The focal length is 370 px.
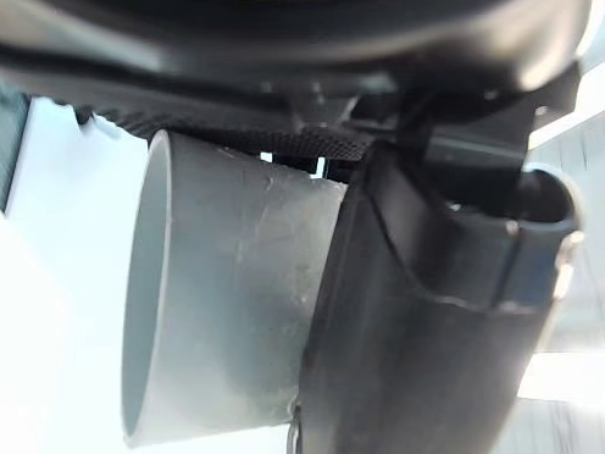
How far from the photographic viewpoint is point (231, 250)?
0.277 ft

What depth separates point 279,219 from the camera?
9.2cm

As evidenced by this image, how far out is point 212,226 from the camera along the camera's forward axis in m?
0.085

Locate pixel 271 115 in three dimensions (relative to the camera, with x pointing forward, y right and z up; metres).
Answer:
(0.058, -0.005, 0.017)

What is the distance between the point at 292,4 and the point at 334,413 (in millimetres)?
67

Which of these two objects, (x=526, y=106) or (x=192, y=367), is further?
(x=192, y=367)

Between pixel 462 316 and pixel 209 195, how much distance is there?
0.198ft

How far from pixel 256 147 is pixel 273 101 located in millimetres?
50

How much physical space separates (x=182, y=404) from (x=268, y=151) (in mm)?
69

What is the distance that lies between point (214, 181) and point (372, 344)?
2.12 inches

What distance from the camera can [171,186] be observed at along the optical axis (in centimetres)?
8.4

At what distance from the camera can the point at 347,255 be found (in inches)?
2.62

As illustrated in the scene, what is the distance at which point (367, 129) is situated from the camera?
6.1 centimetres

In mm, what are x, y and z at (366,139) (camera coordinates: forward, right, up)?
(73, 12, 17)

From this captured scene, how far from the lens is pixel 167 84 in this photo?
53 millimetres

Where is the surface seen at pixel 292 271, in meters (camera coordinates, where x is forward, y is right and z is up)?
(0.089, -0.003, -0.011)

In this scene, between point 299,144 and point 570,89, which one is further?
point 299,144

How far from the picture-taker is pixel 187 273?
80 millimetres

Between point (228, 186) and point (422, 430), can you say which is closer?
point (422, 430)

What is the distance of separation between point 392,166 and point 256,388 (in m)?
0.061

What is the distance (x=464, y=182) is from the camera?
59 millimetres
